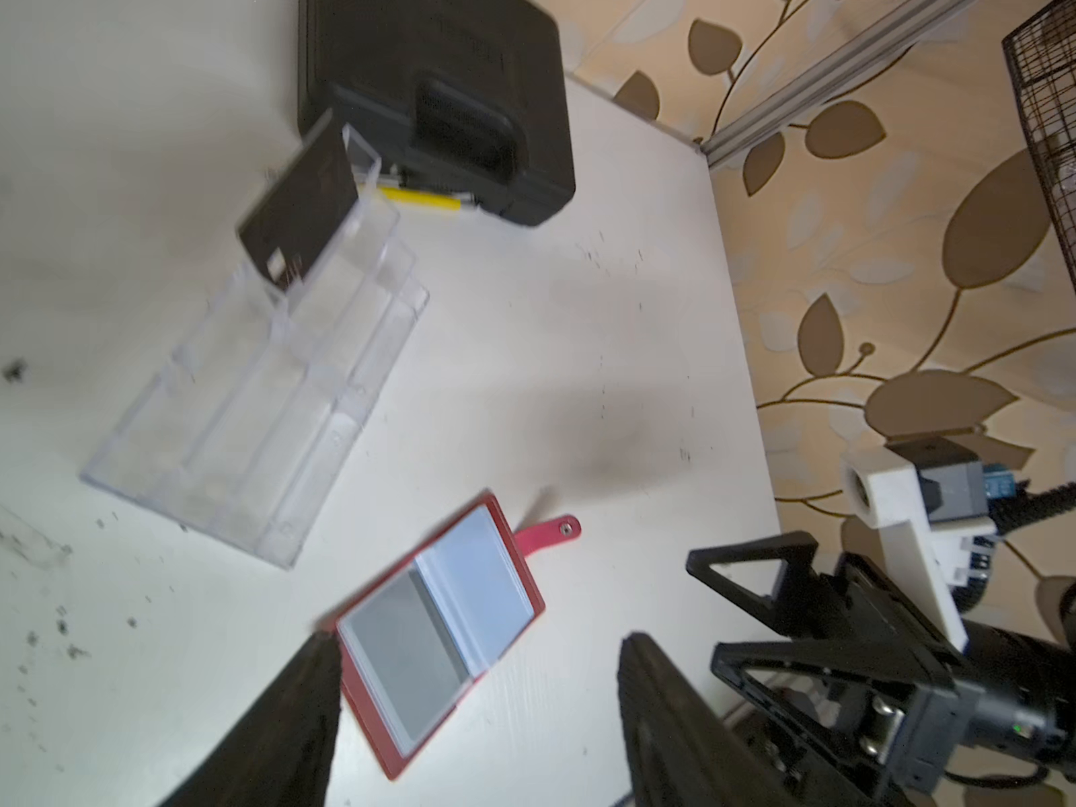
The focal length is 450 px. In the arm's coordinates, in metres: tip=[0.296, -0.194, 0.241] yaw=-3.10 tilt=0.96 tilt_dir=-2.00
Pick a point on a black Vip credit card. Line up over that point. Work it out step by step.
Black Vip credit card: pixel (298, 214)
Going straight down, the gripper lands at: (285, 606)
Gap right in the picture ≈ -0.038 m (as if seen from straight overhead; perspective puts the point's pixel right of the landing spot)
Gap up in the picture ≈ 0.173 m
Picture right, in the arm's axes = (cos(yaw), sin(yaw)) = (cos(-3.10), sin(-3.10)) = (-0.999, -0.042)
Picture up, in the arm's axes = (-sin(yaw), cos(yaw)) = (0.042, -0.999)
Move = gap right * picture right + gap up * picture up = -0.038 * (-0.999, -0.042) + 0.173 * (0.042, -0.999) = (0.045, -0.171) m
New position = tip + move = (0.296, -0.194) + (0.045, -0.171) = (0.341, -0.365) m
Length of the move = sqrt(0.045^2 + (-0.171)^2) = 0.177 m
Lined up before the move (within 0.02 m)? 0.177 >= 0.02, so no
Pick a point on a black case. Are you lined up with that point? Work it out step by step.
Black case: pixel (441, 77)
Going straight down, the gripper lands at: (285, 606)
Gap right in the picture ≈ 0.046 m
Gap up in the picture ≈ 0.343 m
Picture right, in the arm's axes = (cos(yaw), sin(yaw)) = (cos(-3.10), sin(-3.10)) = (-0.999, -0.042)
Picture up, in the arm's axes = (-sin(yaw), cos(yaw)) = (0.042, -0.999)
Move = gap right * picture right + gap up * picture up = 0.046 * (-0.999, -0.042) + 0.343 * (0.042, -0.999) = (-0.032, -0.345) m
New position = tip + move = (0.296, -0.194) + (-0.032, -0.345) = (0.264, -0.539) m
Length of the move = sqrt((-0.032)^2 + (-0.345)^2) = 0.346 m
Lined up (within 0.02 m)? 0.346 >= 0.02, so no
